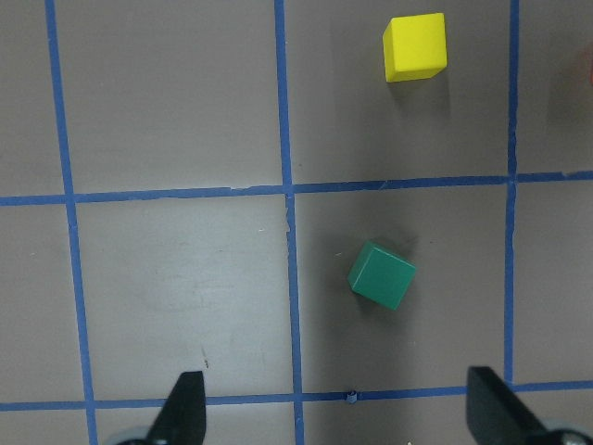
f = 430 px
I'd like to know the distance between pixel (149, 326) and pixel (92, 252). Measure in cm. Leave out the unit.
10.7
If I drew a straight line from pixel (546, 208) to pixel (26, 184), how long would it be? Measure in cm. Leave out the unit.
57.0
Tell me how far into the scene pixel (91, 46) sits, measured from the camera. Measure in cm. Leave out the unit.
45.2
